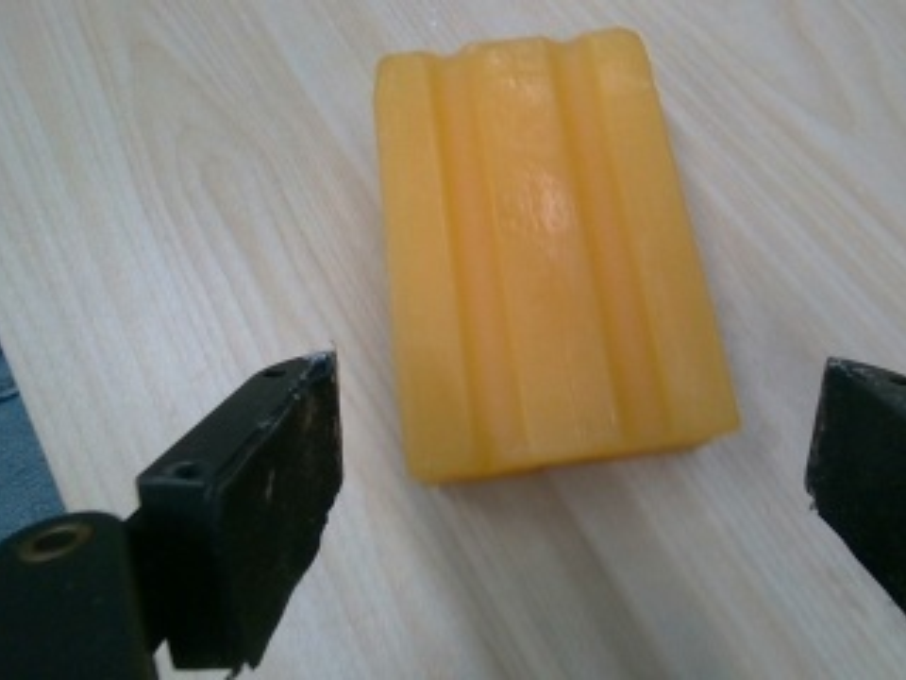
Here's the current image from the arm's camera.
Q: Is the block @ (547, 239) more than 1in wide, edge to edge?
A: Yep
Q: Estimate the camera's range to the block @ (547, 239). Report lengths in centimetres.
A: Somewhere near 14.2cm.
